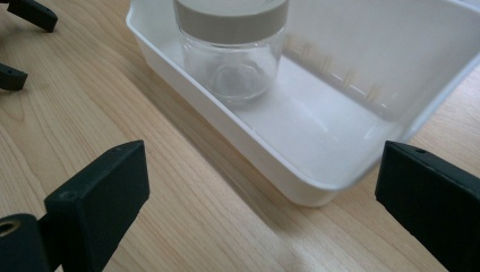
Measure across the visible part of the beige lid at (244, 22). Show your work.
Physical size ≈ 6.8 cm
Edges: (178, 22), (284, 22)
Apparent size = 284 - 178 = 106 px
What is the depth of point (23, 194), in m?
0.172
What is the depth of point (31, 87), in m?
0.233
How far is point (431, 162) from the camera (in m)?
0.074
